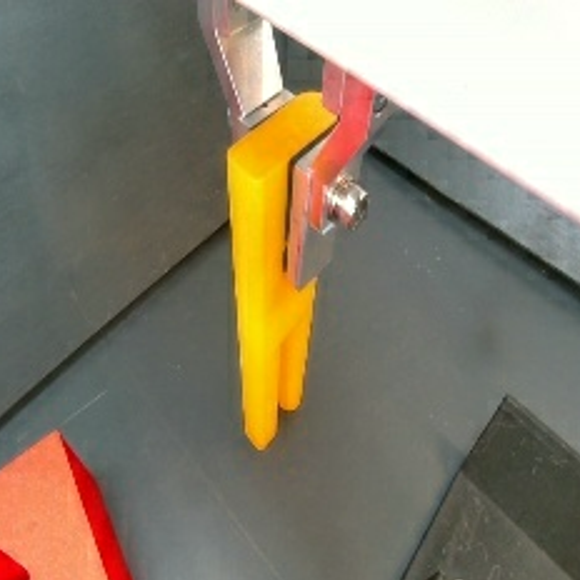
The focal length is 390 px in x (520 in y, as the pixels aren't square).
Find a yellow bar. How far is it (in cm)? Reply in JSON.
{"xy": [276, 318], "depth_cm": 16.5}
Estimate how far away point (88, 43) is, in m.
0.249
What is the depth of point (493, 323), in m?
0.270
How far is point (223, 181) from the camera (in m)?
0.304
